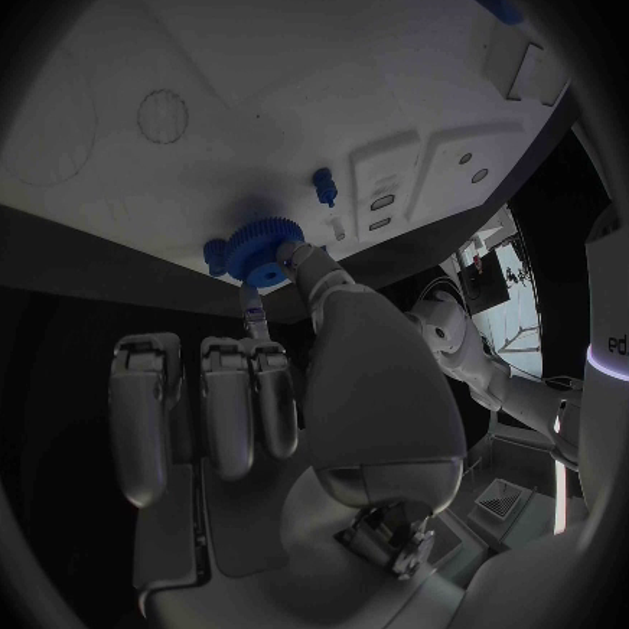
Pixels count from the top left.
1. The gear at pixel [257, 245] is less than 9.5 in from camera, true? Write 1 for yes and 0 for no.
1
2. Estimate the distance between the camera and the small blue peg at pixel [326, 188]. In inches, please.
4.7 in
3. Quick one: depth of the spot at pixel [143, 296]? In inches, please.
6.5 in
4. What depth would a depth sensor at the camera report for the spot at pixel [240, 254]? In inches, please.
4.9 in
